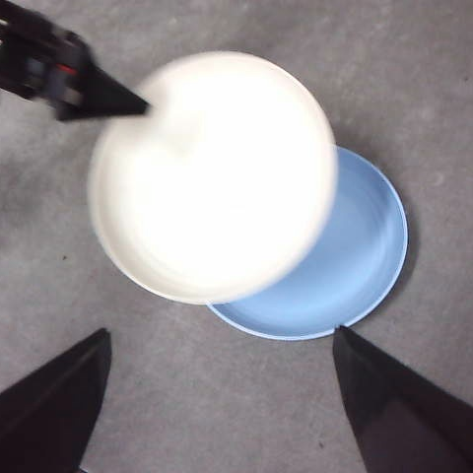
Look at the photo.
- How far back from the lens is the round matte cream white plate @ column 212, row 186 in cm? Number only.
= 36.4
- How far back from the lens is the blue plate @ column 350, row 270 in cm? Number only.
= 39.5
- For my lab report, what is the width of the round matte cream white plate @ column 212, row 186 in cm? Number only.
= 19.7
